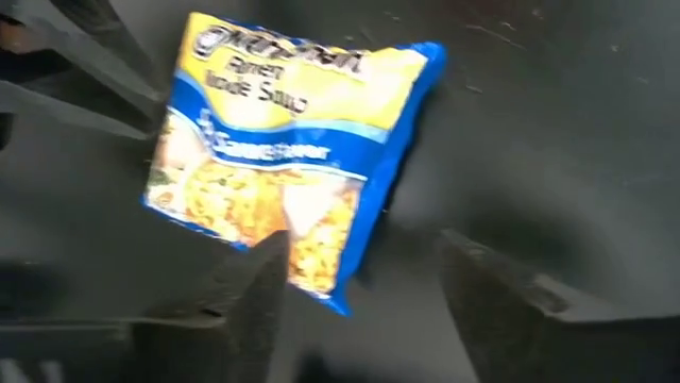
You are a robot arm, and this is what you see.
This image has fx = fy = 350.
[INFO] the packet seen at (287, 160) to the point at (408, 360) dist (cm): 11.2
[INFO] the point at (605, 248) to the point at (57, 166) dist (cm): 33.6
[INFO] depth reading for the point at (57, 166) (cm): 25.1
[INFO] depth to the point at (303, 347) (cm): 18.5
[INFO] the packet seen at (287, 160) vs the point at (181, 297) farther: packet seen at (287, 160)
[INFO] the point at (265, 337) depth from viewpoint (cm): 8.1
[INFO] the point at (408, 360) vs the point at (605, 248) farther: point at (408, 360)
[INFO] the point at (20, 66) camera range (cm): 15.1
